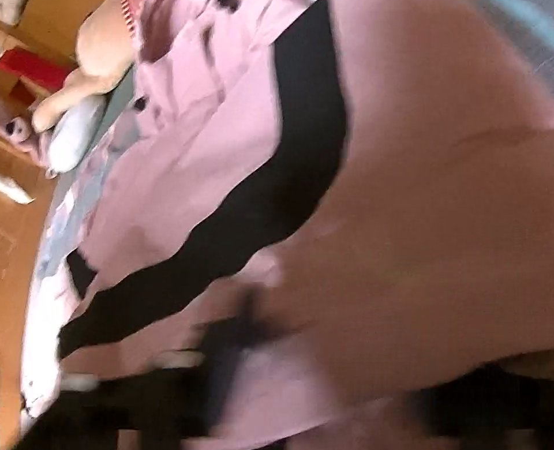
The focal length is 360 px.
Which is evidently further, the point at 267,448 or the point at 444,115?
the point at 267,448

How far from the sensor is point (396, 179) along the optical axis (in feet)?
0.425

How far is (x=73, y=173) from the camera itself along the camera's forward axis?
3.016 ft

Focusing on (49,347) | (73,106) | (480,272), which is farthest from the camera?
(73,106)

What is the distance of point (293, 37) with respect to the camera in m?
0.188

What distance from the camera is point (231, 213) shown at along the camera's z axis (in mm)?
197

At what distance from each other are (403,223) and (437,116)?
46mm

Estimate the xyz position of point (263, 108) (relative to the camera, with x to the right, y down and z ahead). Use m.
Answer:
(-0.009, -0.067, 0.200)

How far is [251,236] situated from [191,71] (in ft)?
0.716

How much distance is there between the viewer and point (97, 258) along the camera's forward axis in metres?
0.373

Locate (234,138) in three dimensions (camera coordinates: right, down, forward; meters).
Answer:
(-0.028, -0.053, 0.217)

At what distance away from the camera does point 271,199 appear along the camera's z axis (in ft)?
0.585

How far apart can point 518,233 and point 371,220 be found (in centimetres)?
5.5

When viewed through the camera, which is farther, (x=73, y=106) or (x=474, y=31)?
(x=73, y=106)

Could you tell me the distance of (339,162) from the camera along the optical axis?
151 millimetres

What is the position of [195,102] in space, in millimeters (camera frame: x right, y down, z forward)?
(-81, -116, 325)

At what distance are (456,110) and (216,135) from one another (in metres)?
0.157

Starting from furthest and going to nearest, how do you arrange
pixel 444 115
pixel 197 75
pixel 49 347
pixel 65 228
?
pixel 65 228
pixel 49 347
pixel 197 75
pixel 444 115

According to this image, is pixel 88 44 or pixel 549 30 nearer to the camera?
pixel 549 30

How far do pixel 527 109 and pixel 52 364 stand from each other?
0.653 m

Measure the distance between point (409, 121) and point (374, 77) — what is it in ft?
0.103

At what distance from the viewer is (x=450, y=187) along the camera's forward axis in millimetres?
114

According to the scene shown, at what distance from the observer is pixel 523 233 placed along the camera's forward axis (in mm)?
93
